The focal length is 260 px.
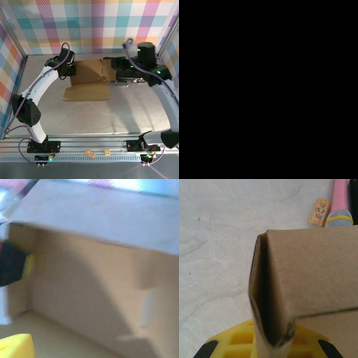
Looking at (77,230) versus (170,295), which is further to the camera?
(77,230)

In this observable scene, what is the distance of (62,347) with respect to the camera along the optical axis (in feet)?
1.111

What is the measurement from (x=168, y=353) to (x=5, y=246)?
0.740 feet

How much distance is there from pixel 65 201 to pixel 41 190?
0.429 ft

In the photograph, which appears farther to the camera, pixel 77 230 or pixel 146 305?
pixel 77 230

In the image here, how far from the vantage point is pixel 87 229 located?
68.4 cm

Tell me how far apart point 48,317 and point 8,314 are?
0.192 ft

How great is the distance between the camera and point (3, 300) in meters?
0.654

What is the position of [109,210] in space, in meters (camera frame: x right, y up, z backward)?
(0.054, 0.159, -0.691)

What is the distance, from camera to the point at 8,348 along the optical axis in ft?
0.270

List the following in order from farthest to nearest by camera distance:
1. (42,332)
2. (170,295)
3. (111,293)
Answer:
(42,332) → (111,293) → (170,295)

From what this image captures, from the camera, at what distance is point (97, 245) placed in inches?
11.86

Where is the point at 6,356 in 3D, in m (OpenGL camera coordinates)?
(-0.024, -0.025, -0.077)

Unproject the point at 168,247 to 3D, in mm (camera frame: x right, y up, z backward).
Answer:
(177, 47, -564)

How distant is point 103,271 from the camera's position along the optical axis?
307 millimetres

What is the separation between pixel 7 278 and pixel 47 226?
0.427 metres

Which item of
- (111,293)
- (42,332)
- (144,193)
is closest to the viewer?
(111,293)

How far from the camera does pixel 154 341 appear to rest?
0.280 m

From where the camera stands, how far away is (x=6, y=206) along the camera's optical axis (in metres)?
0.311

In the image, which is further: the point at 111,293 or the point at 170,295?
the point at 111,293

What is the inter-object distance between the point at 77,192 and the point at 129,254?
0.556 metres

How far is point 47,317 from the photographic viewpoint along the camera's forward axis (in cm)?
38.3

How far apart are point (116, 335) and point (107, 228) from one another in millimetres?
390
